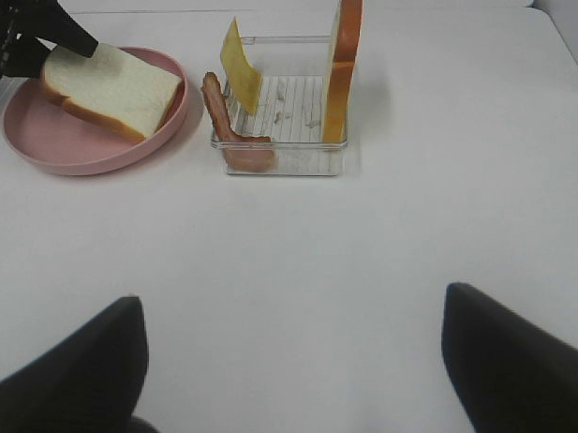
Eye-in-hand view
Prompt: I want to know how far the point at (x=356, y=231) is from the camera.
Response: Around 43.1cm.

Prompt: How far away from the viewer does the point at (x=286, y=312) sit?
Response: Depth: 38.4cm.

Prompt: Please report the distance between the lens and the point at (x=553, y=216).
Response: The camera is 42.9cm from the point at (x=553, y=216).

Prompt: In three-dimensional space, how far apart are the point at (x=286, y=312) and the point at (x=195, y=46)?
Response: roughly 42.5cm

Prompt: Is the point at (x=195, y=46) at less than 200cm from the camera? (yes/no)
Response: yes

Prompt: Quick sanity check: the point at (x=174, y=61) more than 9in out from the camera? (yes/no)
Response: yes

